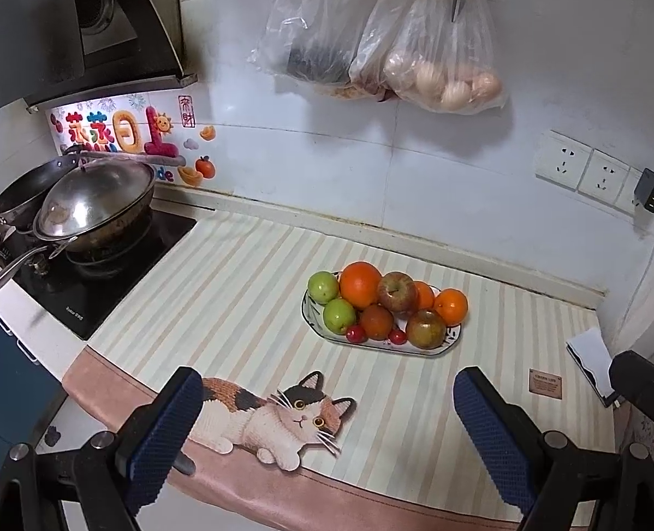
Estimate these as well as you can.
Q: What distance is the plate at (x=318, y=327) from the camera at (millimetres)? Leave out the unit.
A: 543
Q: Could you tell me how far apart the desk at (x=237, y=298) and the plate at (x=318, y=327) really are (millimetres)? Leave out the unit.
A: 177
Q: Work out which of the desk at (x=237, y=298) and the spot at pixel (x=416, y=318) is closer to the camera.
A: spot at pixel (x=416, y=318)
